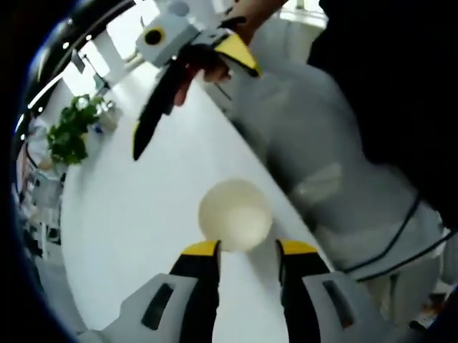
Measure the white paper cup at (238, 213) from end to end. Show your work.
Actual span ≈ 7.0 cm
Edges: (202, 232), (265, 200)
Span in the image = sqrt((265 - 202)^2 + (232 - 200)^2) = 71 px
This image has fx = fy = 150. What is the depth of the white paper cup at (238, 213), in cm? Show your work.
Distance = focal length * actual span / span in the image = 150 * 7.0 / 71 = 14.8 cm
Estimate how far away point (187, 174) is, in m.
0.297
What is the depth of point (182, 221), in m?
0.257
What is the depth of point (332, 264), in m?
0.197
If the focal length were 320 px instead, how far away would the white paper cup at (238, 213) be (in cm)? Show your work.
Distance = focal length * actual span / span in the image = 320 * 7.0 / 71 = 31.5 cm
